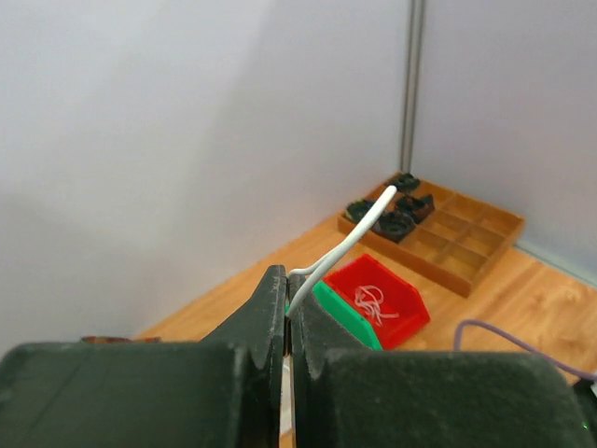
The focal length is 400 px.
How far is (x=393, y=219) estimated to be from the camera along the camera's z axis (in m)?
0.954

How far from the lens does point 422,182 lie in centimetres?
107.5

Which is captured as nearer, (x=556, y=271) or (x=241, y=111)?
(x=241, y=111)

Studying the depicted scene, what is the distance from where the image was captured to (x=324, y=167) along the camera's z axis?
977 mm

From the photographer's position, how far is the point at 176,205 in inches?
29.92

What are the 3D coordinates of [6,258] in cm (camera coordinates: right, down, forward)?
(-44.9, 5.2, 60.2)

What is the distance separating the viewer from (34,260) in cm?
63.2

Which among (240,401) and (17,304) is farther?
(17,304)

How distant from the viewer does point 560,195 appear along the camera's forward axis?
876mm

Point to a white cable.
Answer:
[344,247]

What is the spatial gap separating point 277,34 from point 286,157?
25.0cm

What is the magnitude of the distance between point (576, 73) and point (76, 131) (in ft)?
2.856

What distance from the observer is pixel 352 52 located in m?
0.870

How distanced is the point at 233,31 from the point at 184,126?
0.181m

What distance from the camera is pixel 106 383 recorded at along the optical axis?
32 millimetres

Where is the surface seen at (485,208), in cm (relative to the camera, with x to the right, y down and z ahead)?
(45.2, -3.7, 98.0)

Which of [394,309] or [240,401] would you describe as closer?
[240,401]

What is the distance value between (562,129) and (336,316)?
587 mm
